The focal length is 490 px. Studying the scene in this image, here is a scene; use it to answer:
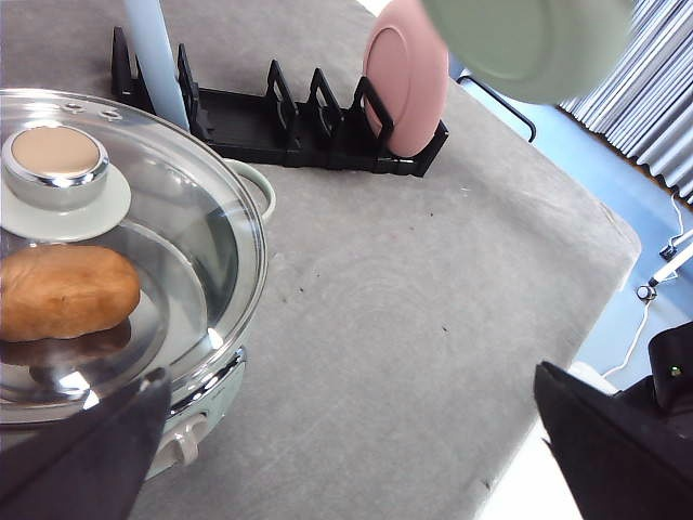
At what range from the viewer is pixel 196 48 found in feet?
2.362

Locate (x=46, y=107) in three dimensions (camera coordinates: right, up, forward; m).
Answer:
(-0.214, 0.103, 0.336)

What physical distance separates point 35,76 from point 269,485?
51.4 cm

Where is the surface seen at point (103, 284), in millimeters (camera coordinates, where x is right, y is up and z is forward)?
(-166, -16, 320)

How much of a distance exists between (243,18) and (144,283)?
23.71 inches

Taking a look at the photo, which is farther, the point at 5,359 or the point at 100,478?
the point at 5,359

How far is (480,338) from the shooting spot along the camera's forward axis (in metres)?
0.562

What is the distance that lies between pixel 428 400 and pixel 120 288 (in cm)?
29.6

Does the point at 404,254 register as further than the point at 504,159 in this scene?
No

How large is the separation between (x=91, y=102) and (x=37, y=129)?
11.1cm

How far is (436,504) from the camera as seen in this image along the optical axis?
0.415 m

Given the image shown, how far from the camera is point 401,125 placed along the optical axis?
0.631 metres

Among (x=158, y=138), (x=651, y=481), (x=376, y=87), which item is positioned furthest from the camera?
(x=376, y=87)

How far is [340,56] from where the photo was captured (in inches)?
34.76

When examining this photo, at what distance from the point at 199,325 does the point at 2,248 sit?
14.1 cm

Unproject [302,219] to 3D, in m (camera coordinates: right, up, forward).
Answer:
(-0.068, 0.047, 0.575)

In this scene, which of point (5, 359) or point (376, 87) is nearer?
point (5, 359)

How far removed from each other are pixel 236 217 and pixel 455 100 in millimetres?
710

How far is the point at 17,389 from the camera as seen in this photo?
31.9 centimetres

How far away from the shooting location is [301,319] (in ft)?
1.586

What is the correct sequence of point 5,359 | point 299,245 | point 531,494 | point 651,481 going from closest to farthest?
point 651,481
point 5,359
point 531,494
point 299,245

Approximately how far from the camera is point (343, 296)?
1.717 feet

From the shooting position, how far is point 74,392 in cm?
33.5
